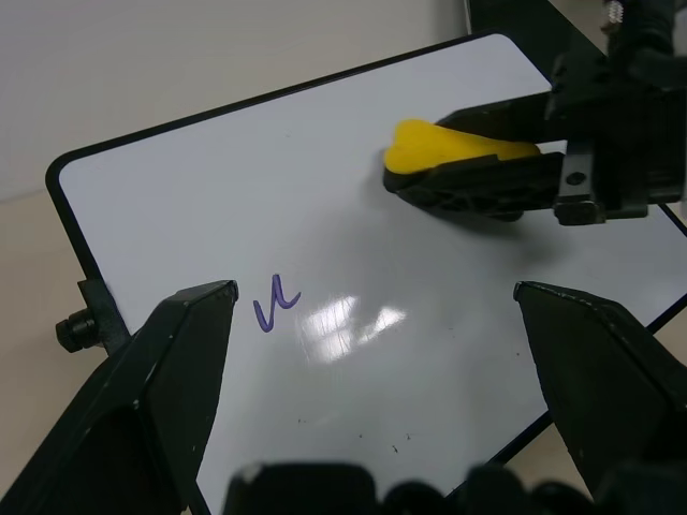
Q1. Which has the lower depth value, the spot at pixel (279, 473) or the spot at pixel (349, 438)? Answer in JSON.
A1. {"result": "spot at pixel (279, 473)"}

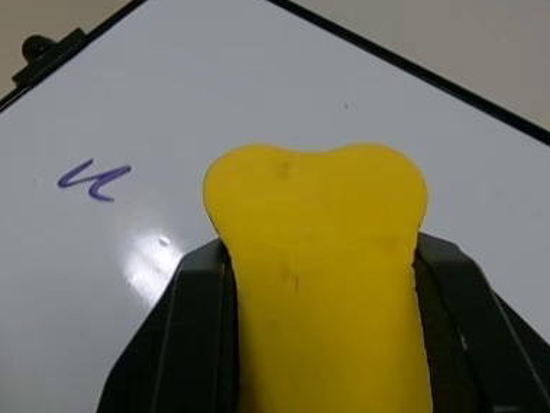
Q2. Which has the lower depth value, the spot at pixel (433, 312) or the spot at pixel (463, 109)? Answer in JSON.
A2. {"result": "spot at pixel (433, 312)"}

